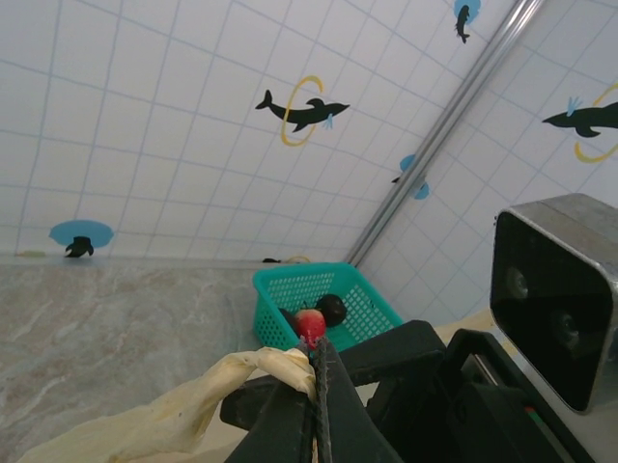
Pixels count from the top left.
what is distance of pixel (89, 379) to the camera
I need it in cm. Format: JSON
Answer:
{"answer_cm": 46.8}
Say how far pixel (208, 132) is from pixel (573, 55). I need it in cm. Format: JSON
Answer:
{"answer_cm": 65.3}
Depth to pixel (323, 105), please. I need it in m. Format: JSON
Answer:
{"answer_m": 0.673}
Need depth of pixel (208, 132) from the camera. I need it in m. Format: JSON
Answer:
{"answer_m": 0.604}
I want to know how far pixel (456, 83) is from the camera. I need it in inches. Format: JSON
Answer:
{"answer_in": 31.0}
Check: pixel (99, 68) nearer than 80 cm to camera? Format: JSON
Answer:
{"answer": true}
